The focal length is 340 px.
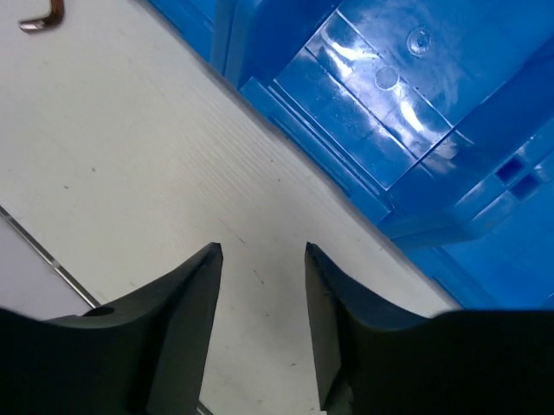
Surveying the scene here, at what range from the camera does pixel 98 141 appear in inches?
11.81

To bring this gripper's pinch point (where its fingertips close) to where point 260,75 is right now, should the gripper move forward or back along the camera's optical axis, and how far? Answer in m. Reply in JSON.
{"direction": "forward", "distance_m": 0.079}

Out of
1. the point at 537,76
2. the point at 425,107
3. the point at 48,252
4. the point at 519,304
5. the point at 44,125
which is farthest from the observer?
the point at 48,252

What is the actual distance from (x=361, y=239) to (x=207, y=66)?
0.19 metres

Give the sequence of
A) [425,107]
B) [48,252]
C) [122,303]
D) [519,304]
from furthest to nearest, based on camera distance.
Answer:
[48,252]
[519,304]
[425,107]
[122,303]

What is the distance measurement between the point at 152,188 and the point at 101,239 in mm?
76

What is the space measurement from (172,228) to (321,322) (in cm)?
24.7

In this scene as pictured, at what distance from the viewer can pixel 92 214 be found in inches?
12.47

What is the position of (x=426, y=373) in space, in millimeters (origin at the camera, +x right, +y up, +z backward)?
(16, -17, -36)

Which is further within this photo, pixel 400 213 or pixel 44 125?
pixel 44 125

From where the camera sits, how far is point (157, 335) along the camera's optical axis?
0.219 feet

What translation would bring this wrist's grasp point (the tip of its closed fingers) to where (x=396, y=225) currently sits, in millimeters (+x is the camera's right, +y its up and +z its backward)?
(79, 9, -56)

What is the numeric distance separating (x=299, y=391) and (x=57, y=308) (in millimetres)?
257

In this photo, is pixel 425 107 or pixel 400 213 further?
pixel 425 107

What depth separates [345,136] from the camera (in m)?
0.27

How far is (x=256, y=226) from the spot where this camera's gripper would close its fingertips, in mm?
146

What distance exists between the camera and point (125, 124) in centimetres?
29.3

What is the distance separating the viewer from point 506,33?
9.22 inches

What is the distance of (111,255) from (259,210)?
0.15 m

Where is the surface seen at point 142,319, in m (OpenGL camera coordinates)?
(-0.027, -0.021, -0.067)

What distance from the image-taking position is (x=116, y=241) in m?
0.32

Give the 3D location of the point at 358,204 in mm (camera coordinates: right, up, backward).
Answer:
(54, 5, -224)

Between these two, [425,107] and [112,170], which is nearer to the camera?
[425,107]

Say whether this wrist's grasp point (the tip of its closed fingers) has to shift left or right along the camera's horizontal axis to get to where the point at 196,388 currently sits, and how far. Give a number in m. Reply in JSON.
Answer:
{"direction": "left", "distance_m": 0.017}

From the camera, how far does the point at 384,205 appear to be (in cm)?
22.2

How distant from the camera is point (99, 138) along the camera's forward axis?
299 millimetres

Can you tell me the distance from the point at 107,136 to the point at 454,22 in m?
0.29
